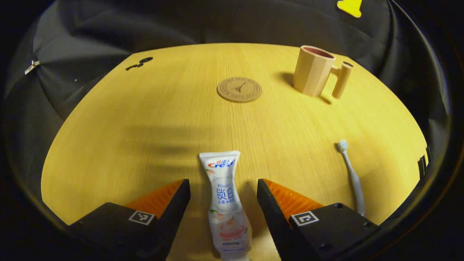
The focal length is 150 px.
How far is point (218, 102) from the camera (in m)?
0.28
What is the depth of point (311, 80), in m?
0.26
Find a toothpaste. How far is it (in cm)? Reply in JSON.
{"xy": [226, 208], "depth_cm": 11.5}
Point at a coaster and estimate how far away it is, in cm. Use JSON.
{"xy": [239, 89], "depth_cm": 30.0}
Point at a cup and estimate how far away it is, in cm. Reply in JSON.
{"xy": [314, 71], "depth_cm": 23.8}
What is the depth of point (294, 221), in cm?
6.1
